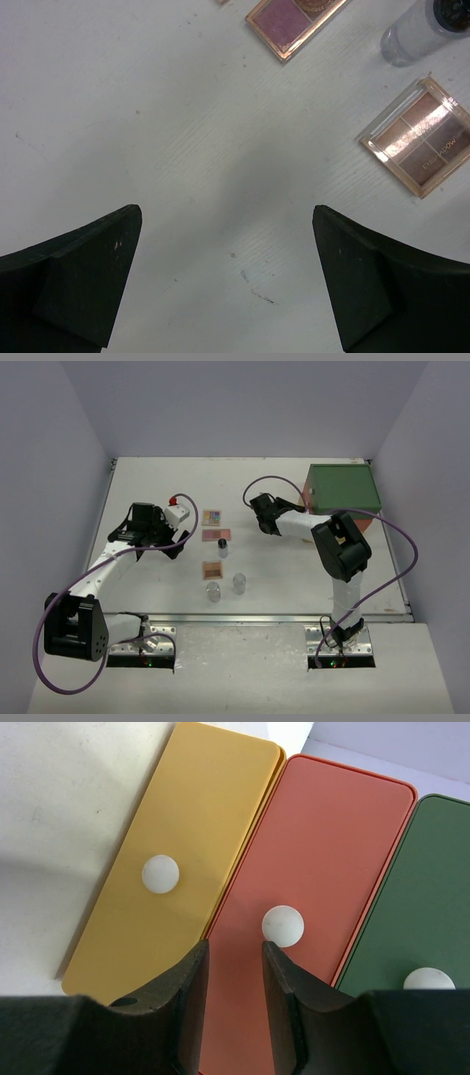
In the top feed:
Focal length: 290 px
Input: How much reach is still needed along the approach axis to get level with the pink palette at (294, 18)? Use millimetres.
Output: 155 mm
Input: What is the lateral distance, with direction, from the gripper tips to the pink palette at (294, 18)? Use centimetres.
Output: right: 5.1 cm
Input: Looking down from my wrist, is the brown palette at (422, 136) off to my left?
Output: no
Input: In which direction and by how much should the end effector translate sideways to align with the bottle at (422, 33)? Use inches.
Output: right: 4.5 in
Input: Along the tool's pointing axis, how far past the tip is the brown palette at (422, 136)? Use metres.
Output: 0.084 m
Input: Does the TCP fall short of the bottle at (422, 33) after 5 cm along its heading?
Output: yes
